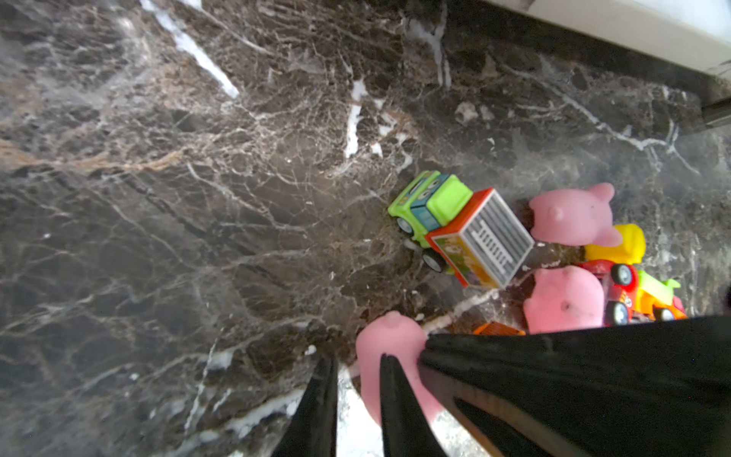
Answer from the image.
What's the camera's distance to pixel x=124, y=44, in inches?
Its depth is about 3.9 in.
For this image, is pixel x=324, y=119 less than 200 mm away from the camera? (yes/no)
yes
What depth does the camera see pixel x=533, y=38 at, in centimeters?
It's roughly 17.6 cm from the lens.
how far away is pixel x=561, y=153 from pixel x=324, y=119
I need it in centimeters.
The distance is about 16.2 cm.
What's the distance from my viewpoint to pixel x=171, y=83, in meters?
0.103 m.
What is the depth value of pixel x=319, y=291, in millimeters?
114 mm.
